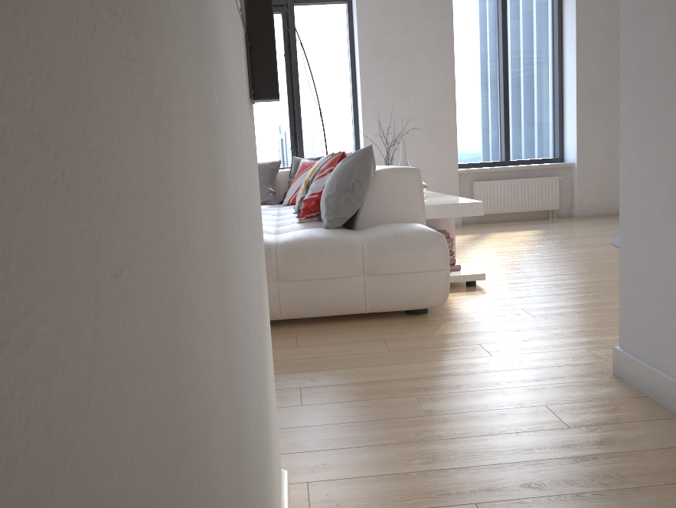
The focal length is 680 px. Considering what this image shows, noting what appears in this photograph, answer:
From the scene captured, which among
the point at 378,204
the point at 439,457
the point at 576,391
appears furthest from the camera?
the point at 378,204

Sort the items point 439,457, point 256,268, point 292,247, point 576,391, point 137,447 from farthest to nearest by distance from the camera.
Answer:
point 292,247 → point 576,391 → point 439,457 → point 256,268 → point 137,447

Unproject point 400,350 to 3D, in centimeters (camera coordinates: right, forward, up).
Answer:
(26, 278, -40)

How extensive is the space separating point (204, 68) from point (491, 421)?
1707mm

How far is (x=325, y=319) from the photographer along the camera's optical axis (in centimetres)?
341

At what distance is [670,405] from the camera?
2.00 meters

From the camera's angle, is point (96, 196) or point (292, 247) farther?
point (292, 247)

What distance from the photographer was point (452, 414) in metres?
2.06

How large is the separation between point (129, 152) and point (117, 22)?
45mm

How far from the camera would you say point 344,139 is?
7.57 m

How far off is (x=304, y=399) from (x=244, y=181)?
1.47m

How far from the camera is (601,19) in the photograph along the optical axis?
7157 millimetres

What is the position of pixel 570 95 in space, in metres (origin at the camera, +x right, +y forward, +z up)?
(2.52, 7.38, 1.72)

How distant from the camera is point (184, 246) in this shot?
0.35 m

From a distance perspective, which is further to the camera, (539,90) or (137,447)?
(539,90)

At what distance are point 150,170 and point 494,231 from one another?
662cm

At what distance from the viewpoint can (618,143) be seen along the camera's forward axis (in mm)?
7344

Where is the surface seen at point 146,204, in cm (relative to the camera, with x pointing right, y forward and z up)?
(-7, 27, 2)

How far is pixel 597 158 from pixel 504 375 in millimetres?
5624

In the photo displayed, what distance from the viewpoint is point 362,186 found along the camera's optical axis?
3541mm

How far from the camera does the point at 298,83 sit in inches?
288

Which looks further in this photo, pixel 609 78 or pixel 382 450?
pixel 609 78

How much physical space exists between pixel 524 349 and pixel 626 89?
3.49 ft
